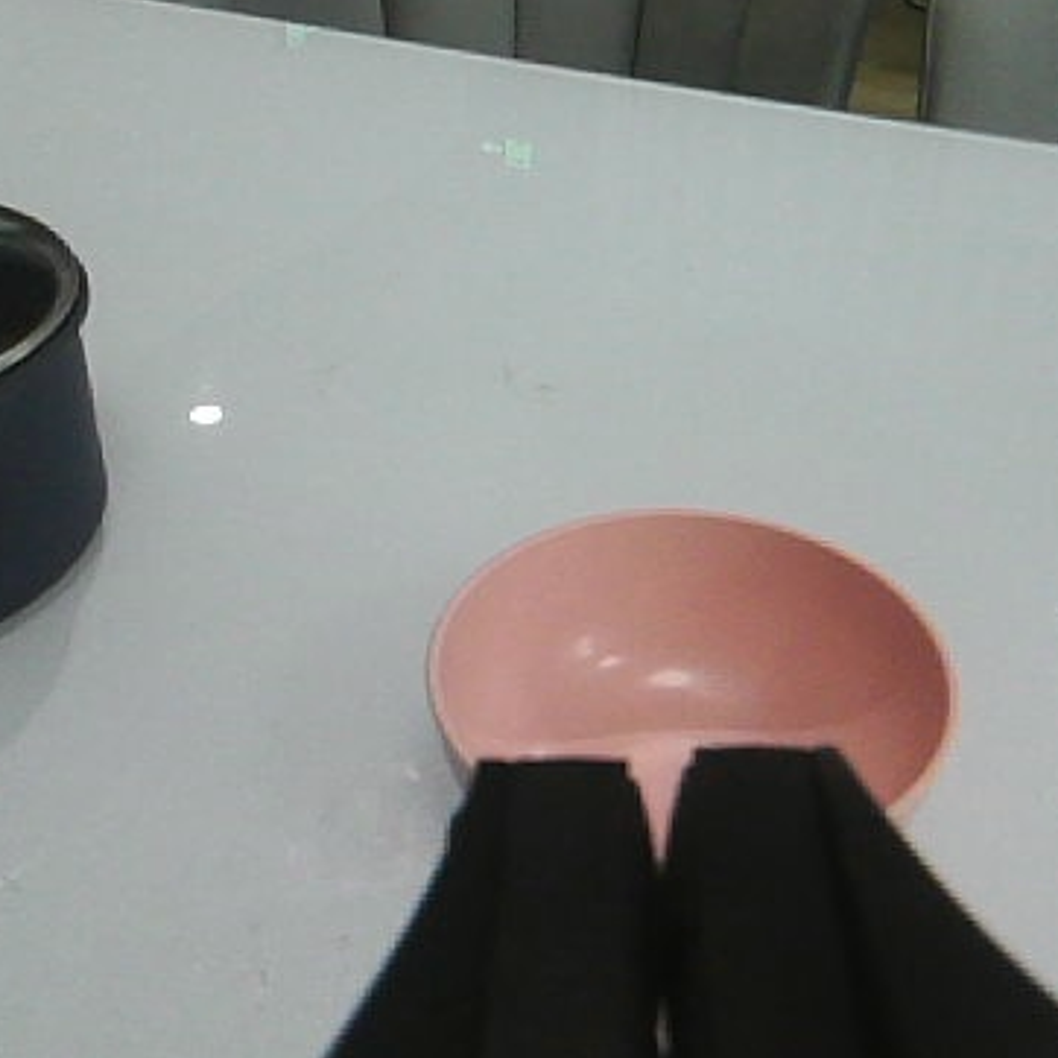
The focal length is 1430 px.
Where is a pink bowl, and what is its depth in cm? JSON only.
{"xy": [644, 638], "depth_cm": 41.2}
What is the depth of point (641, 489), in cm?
53.8
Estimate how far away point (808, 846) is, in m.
0.100
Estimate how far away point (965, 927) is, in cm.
8.8
